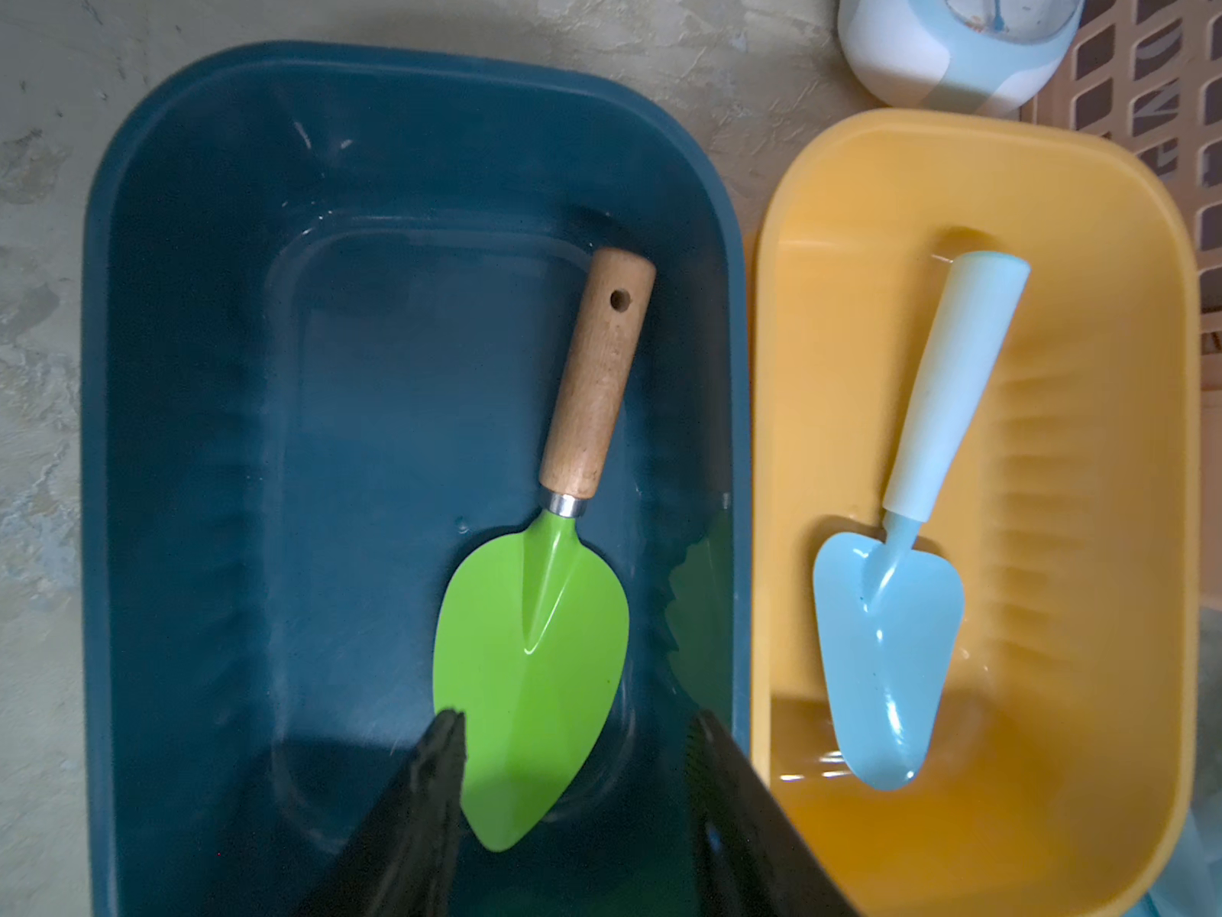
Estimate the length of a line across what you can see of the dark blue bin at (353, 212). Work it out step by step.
True span ~ 16.1 cm
Edges: (83, 481), (749, 477)
Span in pixels = sqrt((749 - 83)**2 + (481 - 477)**2) = 666 px
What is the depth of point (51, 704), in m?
0.173
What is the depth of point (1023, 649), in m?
0.217
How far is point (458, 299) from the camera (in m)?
0.187
